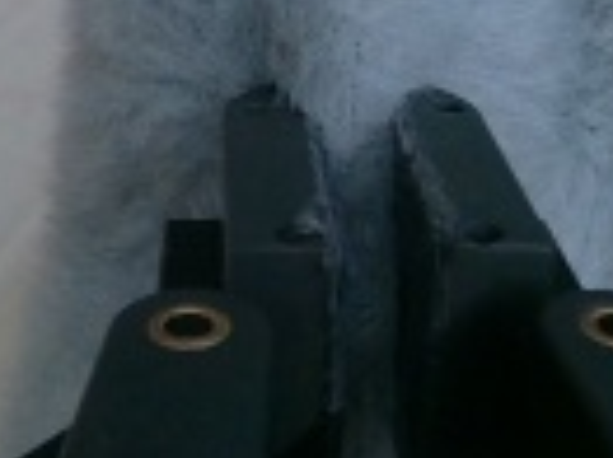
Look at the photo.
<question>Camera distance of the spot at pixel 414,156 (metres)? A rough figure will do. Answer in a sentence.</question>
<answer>The spot at pixel 414,156 is at a depth of 0.10 metres.</answer>
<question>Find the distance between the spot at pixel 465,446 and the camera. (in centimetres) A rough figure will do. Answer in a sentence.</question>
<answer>Looking through the camera, the spot at pixel 465,446 is about 9 centimetres away.</answer>
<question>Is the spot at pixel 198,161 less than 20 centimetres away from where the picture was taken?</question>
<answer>Yes</answer>
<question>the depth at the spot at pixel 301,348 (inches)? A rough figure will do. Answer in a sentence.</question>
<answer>Looking through the camera, the spot at pixel 301,348 is about 3 inches away.</answer>
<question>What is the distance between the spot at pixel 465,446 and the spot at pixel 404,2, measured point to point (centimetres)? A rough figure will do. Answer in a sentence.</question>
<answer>Measured point to point, the spot at pixel 465,446 and the spot at pixel 404,2 are 6 centimetres apart.</answer>
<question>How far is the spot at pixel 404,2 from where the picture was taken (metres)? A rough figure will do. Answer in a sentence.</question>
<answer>In this image, the depth of the spot at pixel 404,2 is roughly 0.12 metres.</answer>
